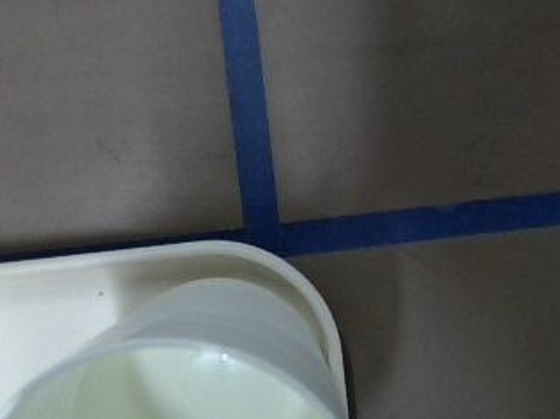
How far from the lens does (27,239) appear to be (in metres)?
0.24

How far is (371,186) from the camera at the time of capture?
0.752ft

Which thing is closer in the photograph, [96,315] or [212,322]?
[212,322]

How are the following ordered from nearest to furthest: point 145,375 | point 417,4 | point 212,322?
point 212,322 < point 417,4 < point 145,375

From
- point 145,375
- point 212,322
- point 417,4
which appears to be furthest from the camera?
point 145,375

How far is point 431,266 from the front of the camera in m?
0.23

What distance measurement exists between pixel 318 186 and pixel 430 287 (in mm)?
43

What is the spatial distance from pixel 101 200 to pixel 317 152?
6.1cm

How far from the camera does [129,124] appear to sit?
0.23 m

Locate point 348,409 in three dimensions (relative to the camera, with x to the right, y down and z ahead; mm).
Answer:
(20, 59, 241)

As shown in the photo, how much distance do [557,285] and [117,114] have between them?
133 mm

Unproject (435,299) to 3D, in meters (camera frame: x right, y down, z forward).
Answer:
(0.045, 0.026, 0.234)

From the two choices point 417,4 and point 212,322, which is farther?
point 417,4

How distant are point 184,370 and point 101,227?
0.154 feet

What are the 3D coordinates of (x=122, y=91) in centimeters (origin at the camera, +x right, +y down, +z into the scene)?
(-4.2, -3.2, 22.8)

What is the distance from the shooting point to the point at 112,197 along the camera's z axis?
0.23 m

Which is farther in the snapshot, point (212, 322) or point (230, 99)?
point (230, 99)

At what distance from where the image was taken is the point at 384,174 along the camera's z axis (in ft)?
0.75

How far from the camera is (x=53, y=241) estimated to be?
9.30 inches

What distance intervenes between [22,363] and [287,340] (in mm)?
92

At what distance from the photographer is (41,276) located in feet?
0.77

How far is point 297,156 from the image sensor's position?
0.750 feet
